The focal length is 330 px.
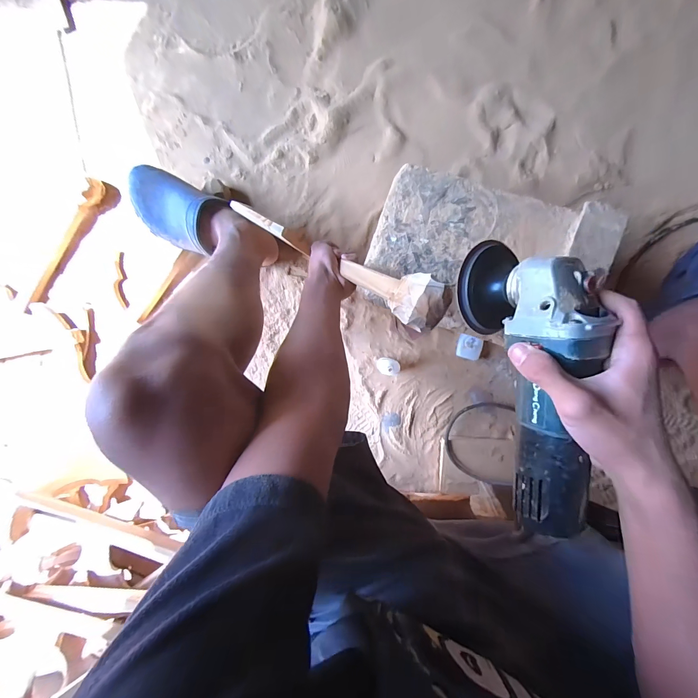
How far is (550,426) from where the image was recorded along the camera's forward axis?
0.284 metres

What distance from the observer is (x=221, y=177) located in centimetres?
64.9

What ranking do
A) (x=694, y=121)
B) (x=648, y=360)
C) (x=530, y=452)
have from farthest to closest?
(x=694, y=121)
(x=530, y=452)
(x=648, y=360)

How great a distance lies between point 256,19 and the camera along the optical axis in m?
0.613

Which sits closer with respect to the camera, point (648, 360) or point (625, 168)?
point (648, 360)

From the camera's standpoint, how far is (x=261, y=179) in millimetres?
647

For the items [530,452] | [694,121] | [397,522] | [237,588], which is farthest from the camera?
[694,121]

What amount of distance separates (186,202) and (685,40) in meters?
0.887

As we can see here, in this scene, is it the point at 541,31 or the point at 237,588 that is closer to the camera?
the point at 237,588

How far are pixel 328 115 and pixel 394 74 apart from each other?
0.463ft

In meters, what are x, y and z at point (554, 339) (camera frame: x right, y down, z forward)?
(0.163, -0.008, 0.261)

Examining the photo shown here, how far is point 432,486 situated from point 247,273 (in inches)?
21.64

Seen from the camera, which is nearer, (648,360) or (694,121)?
(648,360)

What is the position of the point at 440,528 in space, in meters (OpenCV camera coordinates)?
(0.121, 0.236, 0.435)

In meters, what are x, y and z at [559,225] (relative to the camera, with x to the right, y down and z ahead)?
(0.300, -0.177, 0.470)

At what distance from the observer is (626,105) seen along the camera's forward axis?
581 mm

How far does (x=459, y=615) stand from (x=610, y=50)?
34.40 inches

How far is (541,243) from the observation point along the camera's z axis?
0.473 m

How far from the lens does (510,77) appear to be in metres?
0.594

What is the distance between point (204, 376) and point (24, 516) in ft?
1.891

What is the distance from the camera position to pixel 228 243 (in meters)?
0.492

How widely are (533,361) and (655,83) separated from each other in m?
0.687

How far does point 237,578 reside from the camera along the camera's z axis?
6.86 inches
